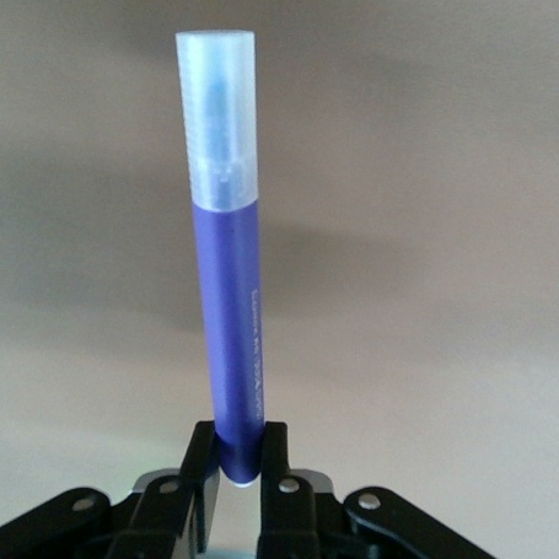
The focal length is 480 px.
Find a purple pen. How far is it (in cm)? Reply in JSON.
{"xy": [214, 58], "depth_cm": 8.4}
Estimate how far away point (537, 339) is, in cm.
21.0
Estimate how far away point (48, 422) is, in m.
0.264
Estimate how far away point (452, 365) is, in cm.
22.3
